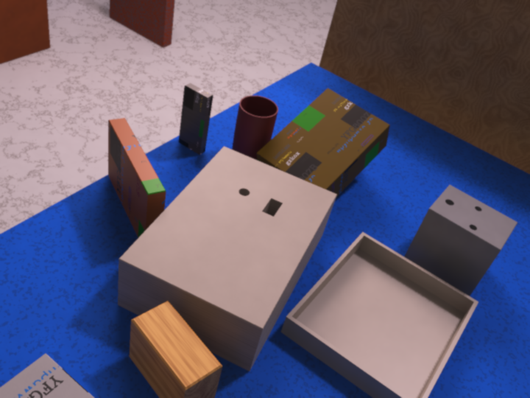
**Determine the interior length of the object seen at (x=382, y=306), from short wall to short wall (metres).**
0.146

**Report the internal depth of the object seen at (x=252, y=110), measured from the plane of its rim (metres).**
0.072

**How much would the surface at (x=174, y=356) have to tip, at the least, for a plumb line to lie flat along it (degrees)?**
90

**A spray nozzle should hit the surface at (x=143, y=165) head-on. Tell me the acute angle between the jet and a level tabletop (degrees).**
90

